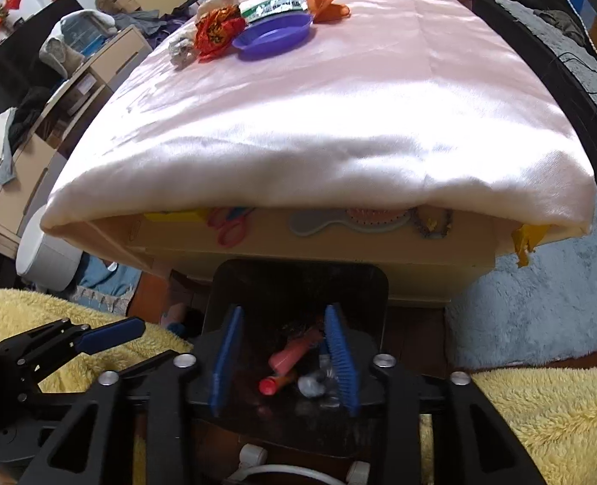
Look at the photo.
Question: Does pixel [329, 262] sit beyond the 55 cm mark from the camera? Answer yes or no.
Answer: No

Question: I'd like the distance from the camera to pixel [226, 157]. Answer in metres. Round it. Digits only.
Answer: 0.13

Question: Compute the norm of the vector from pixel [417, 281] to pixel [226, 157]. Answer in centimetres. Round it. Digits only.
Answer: 26

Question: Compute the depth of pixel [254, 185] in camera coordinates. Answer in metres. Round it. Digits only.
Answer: 0.14

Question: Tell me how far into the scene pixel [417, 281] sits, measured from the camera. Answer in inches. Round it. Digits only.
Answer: 11

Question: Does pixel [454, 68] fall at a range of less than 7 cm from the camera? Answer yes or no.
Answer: No

